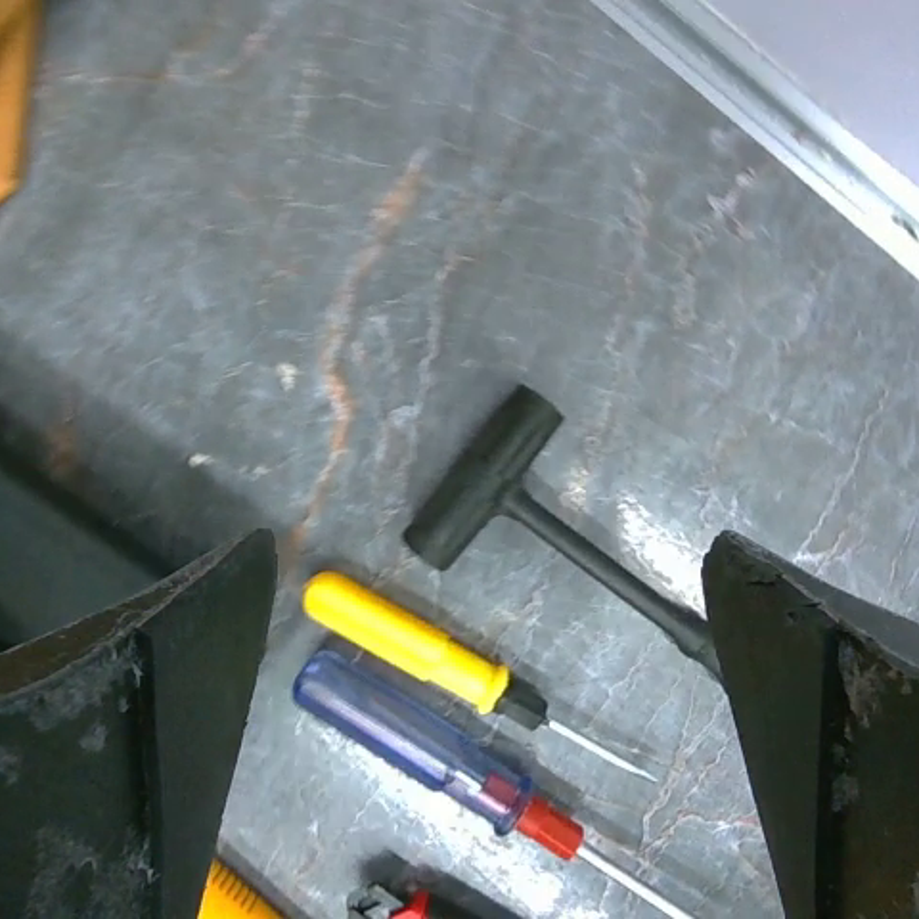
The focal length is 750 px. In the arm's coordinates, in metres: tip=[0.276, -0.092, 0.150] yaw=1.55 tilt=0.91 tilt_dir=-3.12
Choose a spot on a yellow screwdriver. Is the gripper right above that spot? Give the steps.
Yellow screwdriver: pixel (416, 642)
Spot straight below the gripper: (508, 519)
Offset right in the image: about -0.033 m
Offset up in the image: about -0.045 m
Image right, in the arm's axes = (cos(yaw), sin(yaw)) = (cos(1.55), sin(1.55)) = (0.021, 1.000)
Image up, in the arm's axes = (-sin(yaw), cos(yaw)) = (-1.000, 0.021)
Move = offset right * image right + offset up * image up = -0.033 * (0.021, 1.000) + (-0.045) * (-1.000, 0.021) = (0.044, -0.034) m
Goal = tip + move = (0.276, -0.092) + (0.044, -0.034) = (0.320, -0.126) m
Length of the move = sqrt(0.044^2 + (-0.034)^2) = 0.056 m
Lined up (within 0.02 m)? 0.056 >= 0.02, so no
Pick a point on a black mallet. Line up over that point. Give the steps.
Black mallet: pixel (485, 481)
Spot straight below the gripper: (508, 519)
Offset right in the image: about -0.007 m
Offset up in the image: about 0.014 m
Image right, in the arm's axes = (cos(yaw), sin(yaw)) = (cos(1.55), sin(1.55)) = (0.021, 1.000)
Image up, in the arm's axes = (-sin(yaw), cos(yaw)) = (-1.000, 0.021)
Move = offset right * image right + offset up * image up = -0.007 * (0.021, 1.000) + 0.014 * (-1.000, 0.021) = (-0.014, -0.007) m
Goal = tip + move = (0.276, -0.092) + (-0.014, -0.007) = (0.262, -0.099) m
Length of the move = sqrt((-0.014)^2 + (-0.007)^2) = 0.016 m
Lined up before the move (within 0.02 m)? 0.016 < 0.02, so yes
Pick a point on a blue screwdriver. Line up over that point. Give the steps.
Blue screwdriver: pixel (408, 728)
Spot straight below the gripper: (508, 519)
Offset right in the image: about -0.037 m
Offset up in the image: about -0.077 m
Image right, in the arm's axes = (cos(yaw), sin(yaw)) = (cos(1.55), sin(1.55)) = (0.021, 1.000)
Image up, in the arm's axes = (-sin(yaw), cos(yaw)) = (-1.000, 0.021)
Move = offset right * image right + offset up * image up = -0.037 * (0.021, 1.000) + (-0.077) * (-1.000, 0.021) = (0.076, -0.039) m
Goal = tip + move = (0.276, -0.092) + (0.076, -0.039) = (0.352, -0.131) m
Length of the move = sqrt(0.076^2 + (-0.039)^2) = 0.085 m
Lined up before the move (within 0.02 m)? 0.085 >= 0.02, so no
